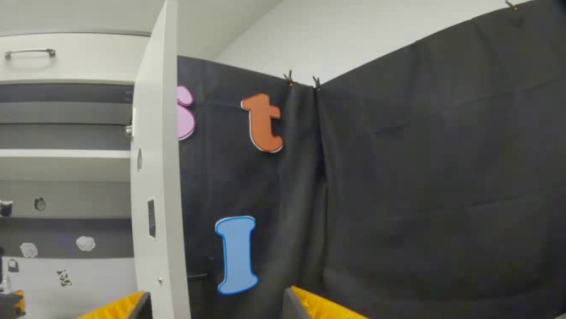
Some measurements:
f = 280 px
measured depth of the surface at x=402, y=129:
87.5 cm
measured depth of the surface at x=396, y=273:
77.8 cm
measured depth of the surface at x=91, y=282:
51.6 cm
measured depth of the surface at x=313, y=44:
132.7 cm
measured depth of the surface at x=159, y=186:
21.2 cm
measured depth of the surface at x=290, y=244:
94.7 cm
